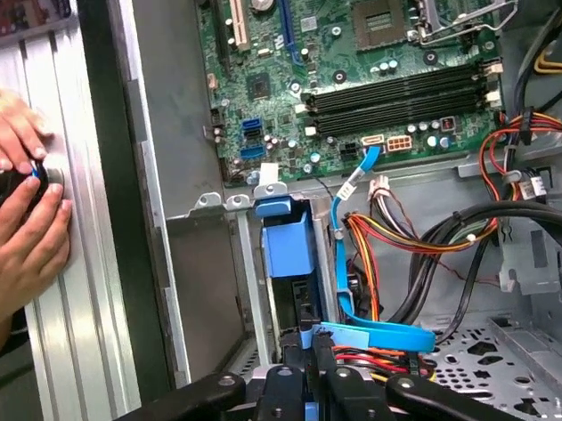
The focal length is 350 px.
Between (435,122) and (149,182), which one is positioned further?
(435,122)

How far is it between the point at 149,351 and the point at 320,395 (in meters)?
0.104

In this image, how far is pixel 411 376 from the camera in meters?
0.108

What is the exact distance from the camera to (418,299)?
0.832ft

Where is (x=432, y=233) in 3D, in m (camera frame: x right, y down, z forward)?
(0.114, 0.018, 0.265)

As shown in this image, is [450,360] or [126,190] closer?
[126,190]

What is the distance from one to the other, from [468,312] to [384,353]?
18.0 cm

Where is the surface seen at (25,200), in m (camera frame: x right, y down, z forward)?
(-0.258, -0.010, 0.351)

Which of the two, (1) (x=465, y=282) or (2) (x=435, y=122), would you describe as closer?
(2) (x=435, y=122)

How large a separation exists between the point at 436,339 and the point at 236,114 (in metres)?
0.260

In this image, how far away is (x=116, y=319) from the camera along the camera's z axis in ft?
1.255

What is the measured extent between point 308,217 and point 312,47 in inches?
7.55

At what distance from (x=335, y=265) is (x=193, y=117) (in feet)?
0.557

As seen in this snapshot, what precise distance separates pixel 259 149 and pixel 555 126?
22.2 centimetres

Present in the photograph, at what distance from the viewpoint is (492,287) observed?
0.302 m

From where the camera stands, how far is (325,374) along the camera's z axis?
114mm

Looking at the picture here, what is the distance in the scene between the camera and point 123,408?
1.262ft

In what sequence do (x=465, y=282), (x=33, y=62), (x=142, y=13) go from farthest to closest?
(x=33, y=62), (x=465, y=282), (x=142, y=13)

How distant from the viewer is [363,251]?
264 mm

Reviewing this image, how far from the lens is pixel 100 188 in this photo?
0.380 metres

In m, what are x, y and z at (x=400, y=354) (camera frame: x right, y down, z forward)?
(0.058, 0.070, 0.168)

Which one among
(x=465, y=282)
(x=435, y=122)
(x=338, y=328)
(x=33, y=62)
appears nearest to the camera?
(x=338, y=328)

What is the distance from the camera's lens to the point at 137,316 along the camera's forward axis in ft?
0.589
